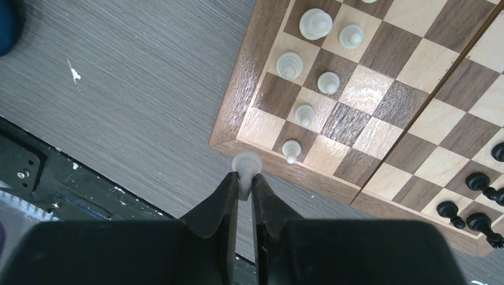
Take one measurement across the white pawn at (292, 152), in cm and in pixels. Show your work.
Physical size ≈ 1.7 cm
Endpoints: (287, 141), (296, 159)
Size in the image = sqrt((296 - 287)^2 + (159 - 141)^2) = 20 px
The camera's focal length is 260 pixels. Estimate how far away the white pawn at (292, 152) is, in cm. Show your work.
Depth = focal length * physical size / size in the image = 260 * 1.7 / 20 = 22.1 cm
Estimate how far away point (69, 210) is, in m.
0.333
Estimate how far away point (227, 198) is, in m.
0.098
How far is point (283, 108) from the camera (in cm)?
20.9
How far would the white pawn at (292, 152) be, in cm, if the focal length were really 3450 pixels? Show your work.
Depth = focal length * physical size / size in the image = 3450 * 1.7 / 20 = 293.2 cm
